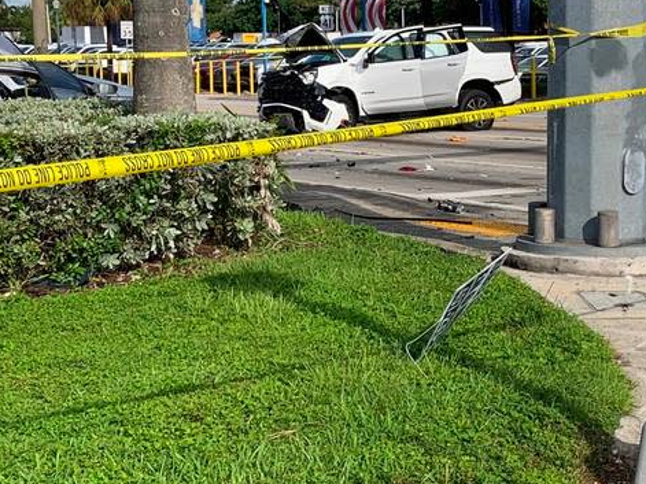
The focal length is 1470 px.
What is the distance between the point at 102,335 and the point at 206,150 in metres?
3.16

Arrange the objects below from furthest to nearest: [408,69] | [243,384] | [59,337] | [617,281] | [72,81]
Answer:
[408,69] → [72,81] → [617,281] → [59,337] → [243,384]

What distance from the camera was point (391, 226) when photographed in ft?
41.0

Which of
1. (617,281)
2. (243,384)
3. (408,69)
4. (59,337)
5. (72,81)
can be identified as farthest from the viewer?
(408,69)

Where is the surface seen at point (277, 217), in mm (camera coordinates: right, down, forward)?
(-338, -188, 11286)

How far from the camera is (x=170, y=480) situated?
5110 millimetres

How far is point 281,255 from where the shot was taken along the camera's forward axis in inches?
394

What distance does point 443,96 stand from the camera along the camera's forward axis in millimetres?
24942

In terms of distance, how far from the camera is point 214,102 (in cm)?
4311

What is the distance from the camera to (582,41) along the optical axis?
913 centimetres

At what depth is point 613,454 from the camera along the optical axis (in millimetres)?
5523

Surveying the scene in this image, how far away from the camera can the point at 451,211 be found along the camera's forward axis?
13.4m

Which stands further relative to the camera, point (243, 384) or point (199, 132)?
point (199, 132)

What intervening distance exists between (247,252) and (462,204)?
14.0 feet

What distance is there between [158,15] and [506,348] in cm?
534

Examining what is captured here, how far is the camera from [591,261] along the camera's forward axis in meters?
9.32

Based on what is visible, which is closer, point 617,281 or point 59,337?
point 59,337

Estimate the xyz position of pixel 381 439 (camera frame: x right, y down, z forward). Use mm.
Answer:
(221, 736, 5473)

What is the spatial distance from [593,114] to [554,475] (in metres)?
4.49

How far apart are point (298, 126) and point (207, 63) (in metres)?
31.5

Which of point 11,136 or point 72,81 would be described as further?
point 72,81

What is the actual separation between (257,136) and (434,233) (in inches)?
63.1

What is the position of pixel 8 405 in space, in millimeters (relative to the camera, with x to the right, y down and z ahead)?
(-1298, 680, 6301)
